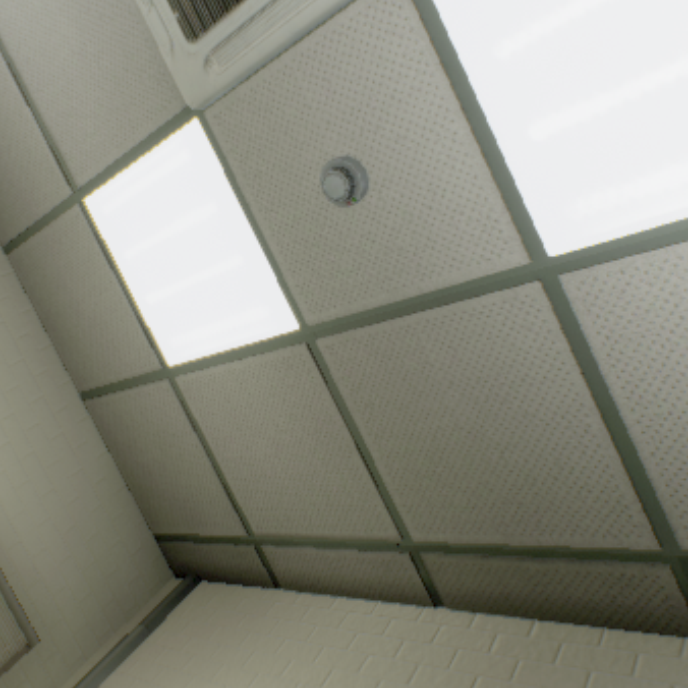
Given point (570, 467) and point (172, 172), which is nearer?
point (570, 467)

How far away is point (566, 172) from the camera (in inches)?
72.7

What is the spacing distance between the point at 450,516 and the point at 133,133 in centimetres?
204

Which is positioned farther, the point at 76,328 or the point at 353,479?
the point at 76,328

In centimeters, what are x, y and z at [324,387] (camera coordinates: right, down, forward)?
(-10, 17, 273)

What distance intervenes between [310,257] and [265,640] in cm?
191

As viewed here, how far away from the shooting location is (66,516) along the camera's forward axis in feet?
12.3

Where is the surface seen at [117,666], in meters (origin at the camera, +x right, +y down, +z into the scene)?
(-1.23, 1.70, 3.55)

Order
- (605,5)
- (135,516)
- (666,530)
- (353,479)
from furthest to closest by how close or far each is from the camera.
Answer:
(135,516), (353,479), (666,530), (605,5)

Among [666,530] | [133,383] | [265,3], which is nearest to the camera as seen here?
[265,3]

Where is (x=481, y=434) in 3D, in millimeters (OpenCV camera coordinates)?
(465, 303, 2420)

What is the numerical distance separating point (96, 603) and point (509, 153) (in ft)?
11.2

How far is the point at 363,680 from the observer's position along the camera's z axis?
2755mm

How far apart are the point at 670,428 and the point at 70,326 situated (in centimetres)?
299

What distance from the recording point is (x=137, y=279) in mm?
3092

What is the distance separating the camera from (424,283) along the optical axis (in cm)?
225

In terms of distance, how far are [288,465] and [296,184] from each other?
1.37 m

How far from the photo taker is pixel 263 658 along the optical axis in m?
3.13

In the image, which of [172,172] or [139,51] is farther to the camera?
[172,172]

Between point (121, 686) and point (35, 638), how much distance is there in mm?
542

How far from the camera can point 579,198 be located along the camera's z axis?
1865mm

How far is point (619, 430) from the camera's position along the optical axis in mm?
2153

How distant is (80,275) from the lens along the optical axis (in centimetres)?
335
